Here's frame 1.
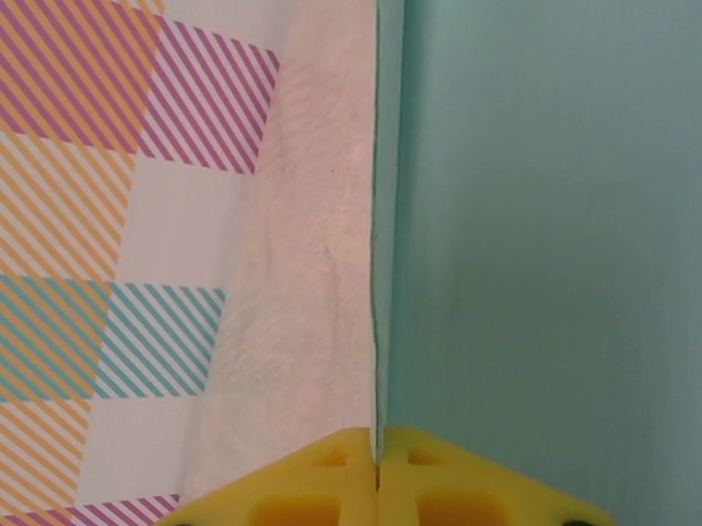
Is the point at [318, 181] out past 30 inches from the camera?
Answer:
no
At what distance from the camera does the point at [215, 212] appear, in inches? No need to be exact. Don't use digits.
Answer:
sixteen inches
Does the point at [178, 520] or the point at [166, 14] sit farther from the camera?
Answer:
the point at [166, 14]
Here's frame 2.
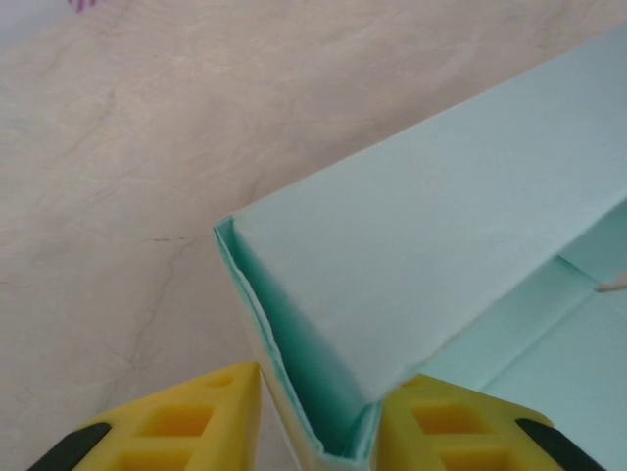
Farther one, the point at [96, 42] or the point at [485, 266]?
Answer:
the point at [96, 42]
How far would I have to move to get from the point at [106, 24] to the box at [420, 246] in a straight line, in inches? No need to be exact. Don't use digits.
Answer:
fourteen inches
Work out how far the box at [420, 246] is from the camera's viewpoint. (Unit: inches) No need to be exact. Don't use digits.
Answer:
four inches
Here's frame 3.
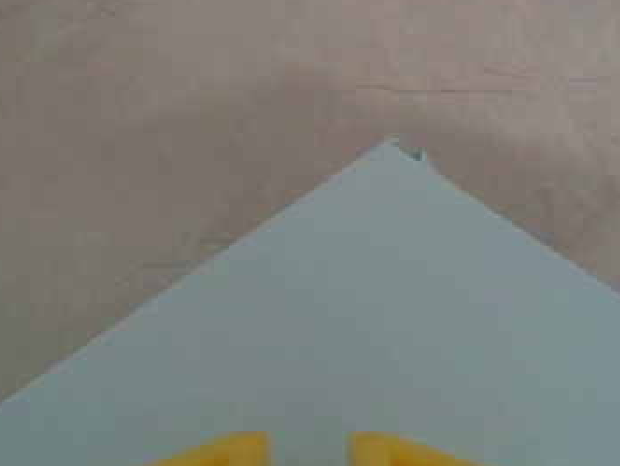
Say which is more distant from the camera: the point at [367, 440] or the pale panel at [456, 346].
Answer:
the pale panel at [456, 346]
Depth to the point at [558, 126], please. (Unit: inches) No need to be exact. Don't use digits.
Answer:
nine inches
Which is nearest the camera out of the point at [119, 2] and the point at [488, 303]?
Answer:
the point at [488, 303]
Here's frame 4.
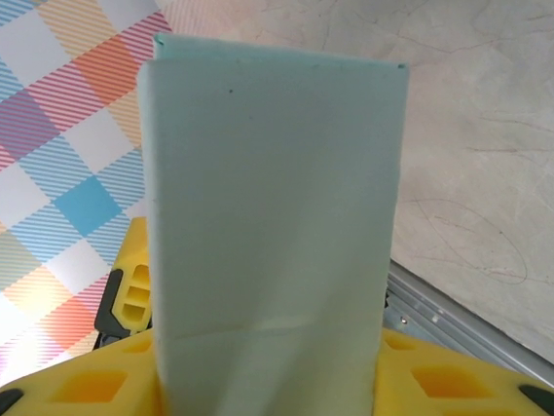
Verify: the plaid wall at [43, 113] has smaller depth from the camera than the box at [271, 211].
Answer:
no
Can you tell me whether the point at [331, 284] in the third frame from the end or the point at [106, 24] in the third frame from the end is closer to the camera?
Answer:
the point at [331, 284] in the third frame from the end
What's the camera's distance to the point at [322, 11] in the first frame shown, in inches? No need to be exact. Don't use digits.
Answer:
fourteen inches
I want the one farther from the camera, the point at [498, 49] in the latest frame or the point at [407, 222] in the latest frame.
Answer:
the point at [407, 222] in the latest frame
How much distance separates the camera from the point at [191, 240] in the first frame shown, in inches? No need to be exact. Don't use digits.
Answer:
sixteen inches
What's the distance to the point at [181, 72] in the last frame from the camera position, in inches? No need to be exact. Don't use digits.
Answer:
two inches
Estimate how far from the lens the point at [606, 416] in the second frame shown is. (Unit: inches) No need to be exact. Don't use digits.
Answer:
six inches
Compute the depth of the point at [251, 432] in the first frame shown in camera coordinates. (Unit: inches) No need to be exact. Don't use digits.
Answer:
fifteen inches
